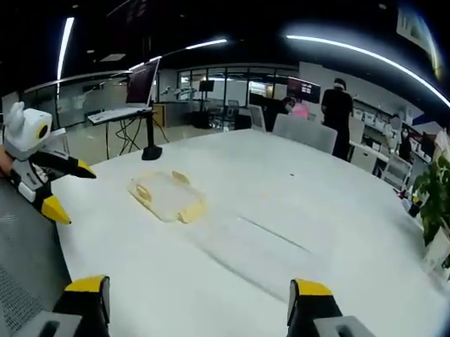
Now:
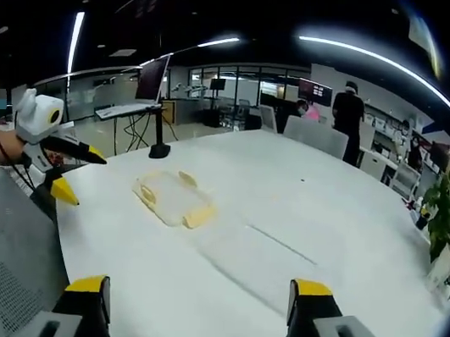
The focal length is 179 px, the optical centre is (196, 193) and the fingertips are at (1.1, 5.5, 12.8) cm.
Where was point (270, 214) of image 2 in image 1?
[263, 208]
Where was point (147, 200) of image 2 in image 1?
[142, 198]
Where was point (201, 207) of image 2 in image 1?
[194, 203]
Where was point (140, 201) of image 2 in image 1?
[135, 200]
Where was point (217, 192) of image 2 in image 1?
[209, 189]
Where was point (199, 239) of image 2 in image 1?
[195, 232]
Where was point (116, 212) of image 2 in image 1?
[112, 213]
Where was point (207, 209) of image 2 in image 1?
[199, 205]
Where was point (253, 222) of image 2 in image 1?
[247, 215]
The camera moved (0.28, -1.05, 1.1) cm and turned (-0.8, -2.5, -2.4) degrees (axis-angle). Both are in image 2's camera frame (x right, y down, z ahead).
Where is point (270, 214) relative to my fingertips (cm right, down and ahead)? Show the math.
In image 1: (263, 208)
Lens distortion: small
With the camera's turn undone = (263, 208) rotated by (0.8, 2.5, 2.4) degrees = (271, 209)
Shift in y = 209 − 214 = -5 px, too small to triangulate
Estimated depth ≈ 32.7 cm
Right of the camera ≈ 14.5 cm
Down from the camera ≈ 4.2 cm
From the fingertips = (right, down, depth) − fingertips = (14.5, 4.2, 32.7) − (1.1, 5.5, 12.8) = (13.4, -1.3, 19.9) cm
Between the fingers? no
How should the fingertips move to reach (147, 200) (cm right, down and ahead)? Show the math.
In image 1: (142, 198)
Lens distortion: small
With the camera's turn undone = (142, 198) rotated by (0.8, 2.5, 2.4) degrees = (150, 193)
Shift in y = 193 − 200 = -7 px, too small to triangulate
Estimated depth ≈ 33.2 cm
Right of the camera ≈ -9.5 cm
Down from the camera ≈ 1.3 cm
From the fingertips = (right, down, depth) − fingertips = (-9.5, 1.3, 33.2) − (1.1, 5.5, 12.8) = (-10.6, -4.2, 20.4) cm
Between the fingers? no
